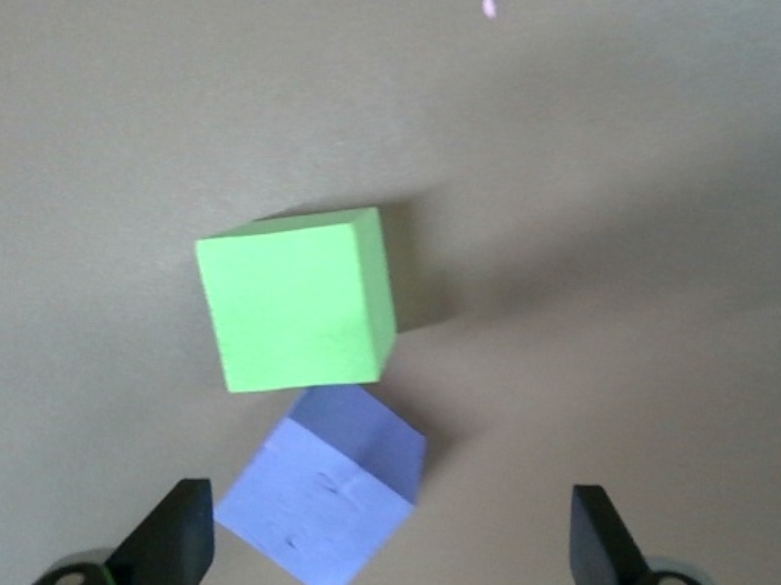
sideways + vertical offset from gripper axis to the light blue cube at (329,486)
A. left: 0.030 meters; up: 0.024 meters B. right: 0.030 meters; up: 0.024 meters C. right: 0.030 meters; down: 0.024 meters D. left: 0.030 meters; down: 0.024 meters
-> D
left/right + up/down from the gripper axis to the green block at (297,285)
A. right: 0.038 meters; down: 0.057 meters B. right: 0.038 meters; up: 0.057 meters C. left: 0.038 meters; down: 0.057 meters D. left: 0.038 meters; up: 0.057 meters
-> D
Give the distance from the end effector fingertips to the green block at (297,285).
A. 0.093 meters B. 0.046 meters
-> A
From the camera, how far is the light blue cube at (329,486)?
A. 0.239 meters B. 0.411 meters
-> A
